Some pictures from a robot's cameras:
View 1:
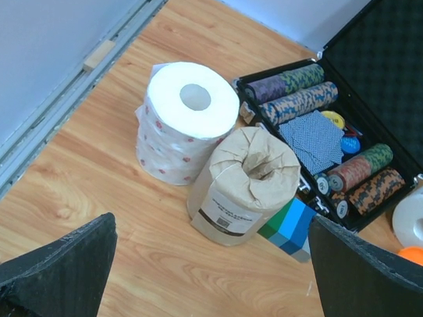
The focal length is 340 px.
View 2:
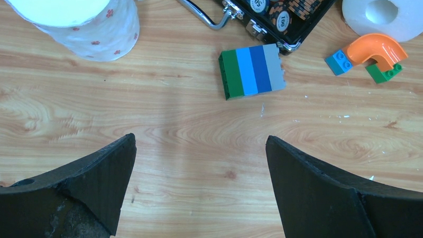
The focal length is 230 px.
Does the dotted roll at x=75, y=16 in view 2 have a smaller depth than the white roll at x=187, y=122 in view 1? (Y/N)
Y
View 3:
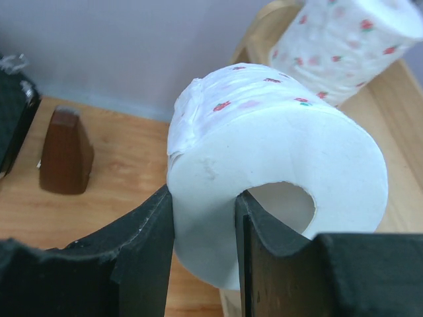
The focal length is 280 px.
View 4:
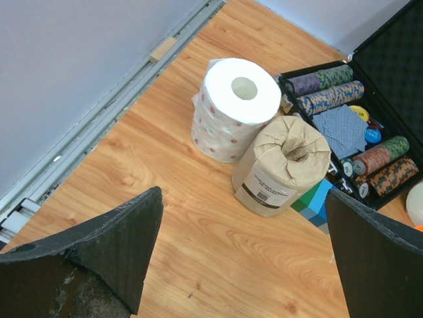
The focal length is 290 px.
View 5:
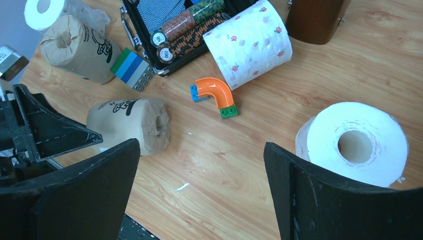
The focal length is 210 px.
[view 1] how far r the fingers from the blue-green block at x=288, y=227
around 12.3 in
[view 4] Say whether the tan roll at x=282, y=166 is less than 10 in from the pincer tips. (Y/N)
Y
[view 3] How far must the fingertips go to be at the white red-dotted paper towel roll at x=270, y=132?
around 2.0 in
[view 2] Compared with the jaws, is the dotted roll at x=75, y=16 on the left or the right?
left
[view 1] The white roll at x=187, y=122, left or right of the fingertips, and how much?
left: 1.2 in
